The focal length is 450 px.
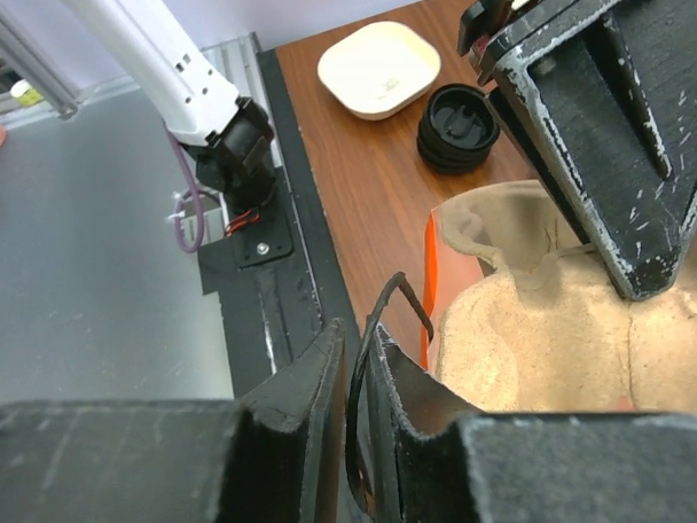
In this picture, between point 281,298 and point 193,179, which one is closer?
point 281,298

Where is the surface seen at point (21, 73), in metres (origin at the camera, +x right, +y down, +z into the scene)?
(-0.456, -0.261, 0.636)

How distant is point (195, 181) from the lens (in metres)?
0.600

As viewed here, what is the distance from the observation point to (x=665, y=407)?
0.127 meters

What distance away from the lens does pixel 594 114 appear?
0.115 meters

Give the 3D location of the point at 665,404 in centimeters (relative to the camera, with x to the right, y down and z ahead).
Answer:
(9.3, 4.2, 12.7)

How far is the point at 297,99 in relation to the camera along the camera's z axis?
0.645 meters

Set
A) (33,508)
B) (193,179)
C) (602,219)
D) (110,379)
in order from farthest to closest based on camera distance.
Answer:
(193,179) → (110,379) → (602,219) → (33,508)

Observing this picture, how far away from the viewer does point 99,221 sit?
0.598 m

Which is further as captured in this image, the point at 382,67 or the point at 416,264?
the point at 382,67

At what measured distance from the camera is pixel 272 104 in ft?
2.131

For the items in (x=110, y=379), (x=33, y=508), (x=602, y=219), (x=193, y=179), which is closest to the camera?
(x=33, y=508)

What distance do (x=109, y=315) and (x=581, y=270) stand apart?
0.538 meters

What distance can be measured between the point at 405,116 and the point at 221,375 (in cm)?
39.6

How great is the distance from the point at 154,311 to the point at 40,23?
42.7 cm

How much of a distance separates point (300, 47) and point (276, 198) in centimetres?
27.8

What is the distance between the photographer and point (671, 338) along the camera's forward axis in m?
0.127

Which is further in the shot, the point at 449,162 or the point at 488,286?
the point at 449,162

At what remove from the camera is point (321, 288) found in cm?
51.8

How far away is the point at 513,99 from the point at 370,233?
0.421m

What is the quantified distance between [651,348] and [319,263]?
0.424 m

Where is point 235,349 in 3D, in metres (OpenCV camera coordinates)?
(-0.124, 0.096, 0.495)

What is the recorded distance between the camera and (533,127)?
11.5cm
